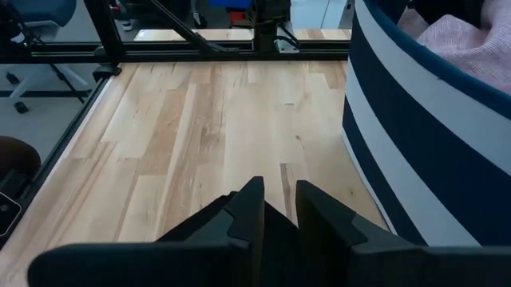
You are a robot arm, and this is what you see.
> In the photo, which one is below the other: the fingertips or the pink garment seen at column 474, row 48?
The fingertips.
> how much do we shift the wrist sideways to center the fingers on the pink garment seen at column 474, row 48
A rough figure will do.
Right 17 centimeters.
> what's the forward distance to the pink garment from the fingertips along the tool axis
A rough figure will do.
13 centimeters.
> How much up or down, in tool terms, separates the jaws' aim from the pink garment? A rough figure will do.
Up 6 centimeters.
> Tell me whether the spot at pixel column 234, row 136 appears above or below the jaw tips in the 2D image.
Above.
